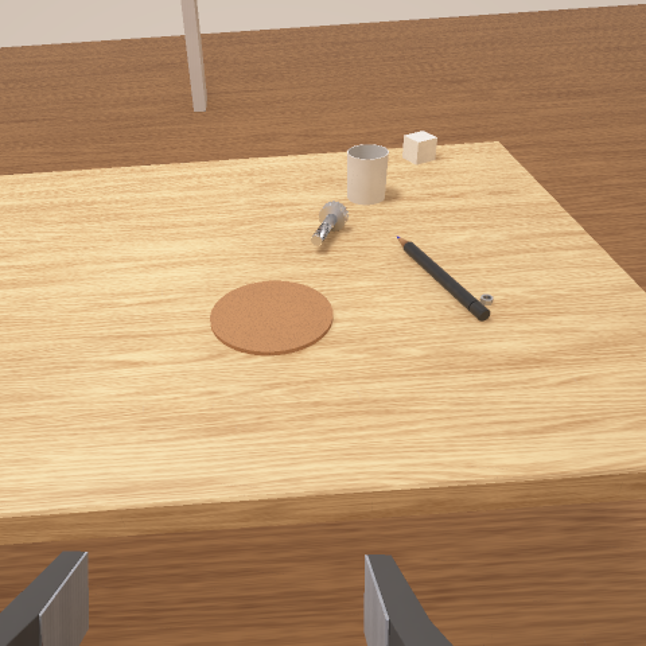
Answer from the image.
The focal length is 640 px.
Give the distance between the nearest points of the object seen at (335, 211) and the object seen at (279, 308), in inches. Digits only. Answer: 2.4
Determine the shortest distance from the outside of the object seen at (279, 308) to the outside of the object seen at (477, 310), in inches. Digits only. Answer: 3.9
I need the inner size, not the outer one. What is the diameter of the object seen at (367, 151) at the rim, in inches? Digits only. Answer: 1.7
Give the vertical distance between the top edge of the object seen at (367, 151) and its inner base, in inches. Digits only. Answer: 1.9
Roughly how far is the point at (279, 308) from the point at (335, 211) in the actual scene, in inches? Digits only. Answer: 6.0
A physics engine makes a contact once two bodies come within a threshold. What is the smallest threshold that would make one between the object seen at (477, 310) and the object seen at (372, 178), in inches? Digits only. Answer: 3.4
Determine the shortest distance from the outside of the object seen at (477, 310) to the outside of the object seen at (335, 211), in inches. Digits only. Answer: 2.1
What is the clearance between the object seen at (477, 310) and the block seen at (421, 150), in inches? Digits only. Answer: 7.7
